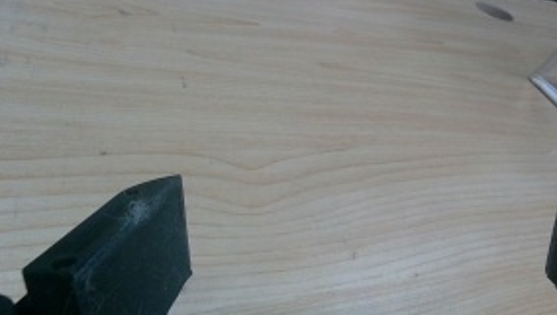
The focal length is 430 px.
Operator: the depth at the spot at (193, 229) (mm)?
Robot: About 180 millimetres from the camera.
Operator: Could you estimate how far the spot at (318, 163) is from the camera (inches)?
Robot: Its depth is about 9 inches.
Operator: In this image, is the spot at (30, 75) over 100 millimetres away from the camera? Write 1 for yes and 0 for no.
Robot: 1
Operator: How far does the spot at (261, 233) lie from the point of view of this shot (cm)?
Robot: Close to 18 centimetres.
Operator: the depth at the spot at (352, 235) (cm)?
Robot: Looks like 19 centimetres.
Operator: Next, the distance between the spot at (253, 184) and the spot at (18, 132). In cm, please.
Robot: I'd say 11 centimetres.
